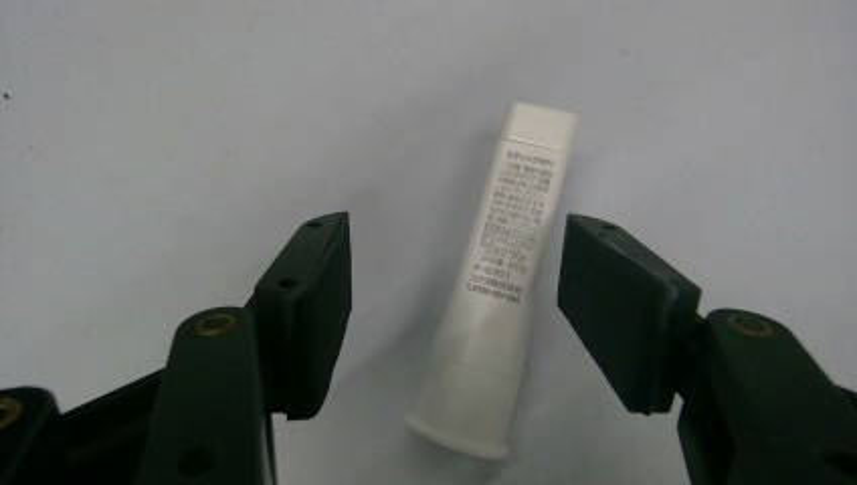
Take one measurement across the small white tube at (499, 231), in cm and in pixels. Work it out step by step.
Actual span ~ 8.9 cm
Opposite edges: (454, 447), (526, 105)
Apparent span = sqrt((526 - 454)**2 + (447 - 105)**2) = 349 px
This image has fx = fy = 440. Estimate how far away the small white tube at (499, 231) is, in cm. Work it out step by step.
Depth = focal length * actual span / apparent span = 440 * 8.9 / 349 = 11.2 cm
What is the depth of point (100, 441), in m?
0.061
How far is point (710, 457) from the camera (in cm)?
6.5
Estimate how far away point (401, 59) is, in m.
0.145
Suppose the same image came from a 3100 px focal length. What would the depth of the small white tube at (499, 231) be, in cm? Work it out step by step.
Depth = focal length * actual span / apparent span = 3100 * 8.9 / 349 = 79.1 cm
